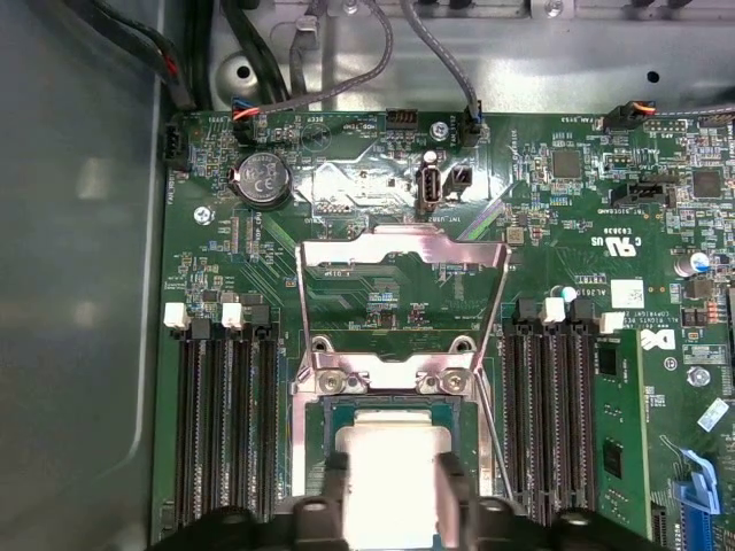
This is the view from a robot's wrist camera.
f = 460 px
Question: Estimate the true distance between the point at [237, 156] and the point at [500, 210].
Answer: The distance is about 109mm.

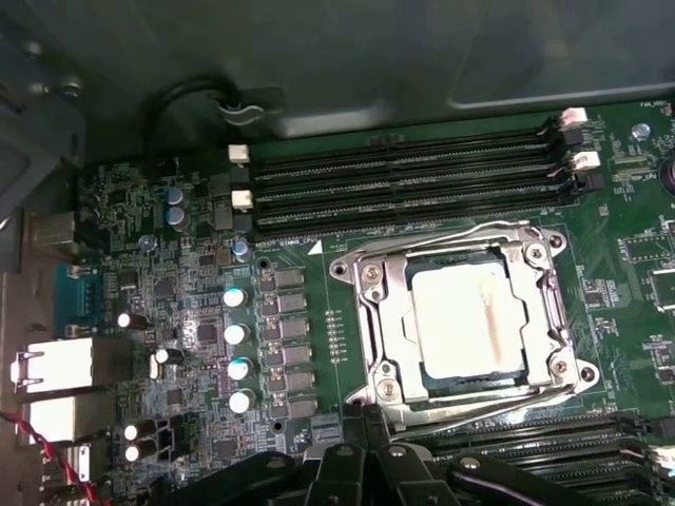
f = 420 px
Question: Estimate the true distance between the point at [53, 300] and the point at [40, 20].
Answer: The distance is about 101mm.

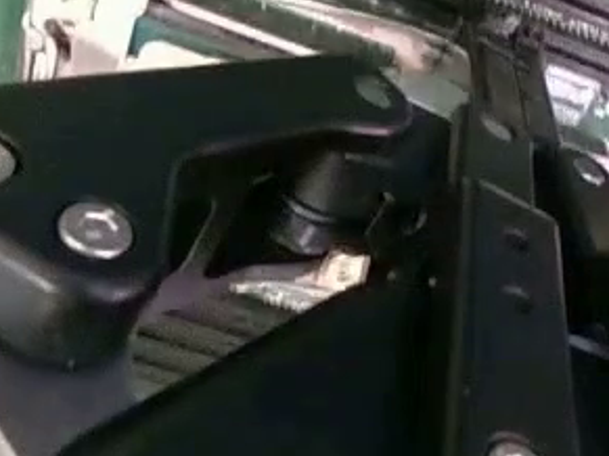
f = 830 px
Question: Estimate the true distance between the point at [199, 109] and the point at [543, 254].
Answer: The distance is about 43mm.

